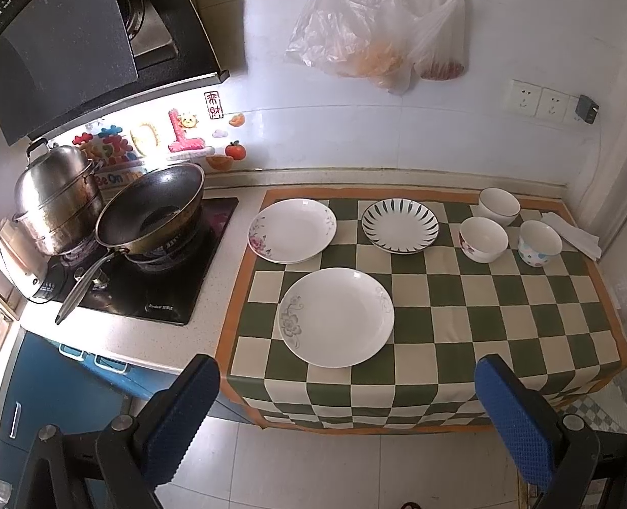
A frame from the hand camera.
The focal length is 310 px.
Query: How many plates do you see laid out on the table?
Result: There are three plates on the table.
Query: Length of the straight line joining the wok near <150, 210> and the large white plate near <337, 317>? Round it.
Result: That's roughly 0.61 metres.
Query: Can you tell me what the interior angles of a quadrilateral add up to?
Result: The interior angles of a quadrilateral add up to 360 degrees.
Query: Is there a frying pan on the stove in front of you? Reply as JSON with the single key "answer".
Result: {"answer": "yes"}
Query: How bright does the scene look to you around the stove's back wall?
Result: Brightly lit
